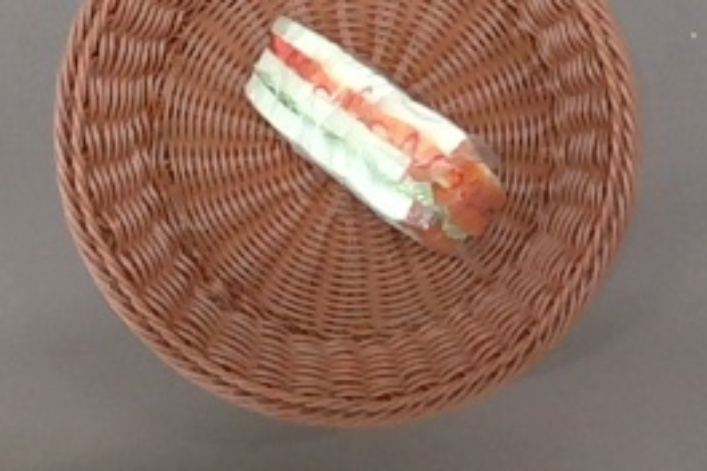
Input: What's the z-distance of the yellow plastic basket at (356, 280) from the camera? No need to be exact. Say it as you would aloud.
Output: no yellow plastic basket visible
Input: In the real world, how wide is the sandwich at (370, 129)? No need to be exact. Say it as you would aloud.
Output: five centimetres
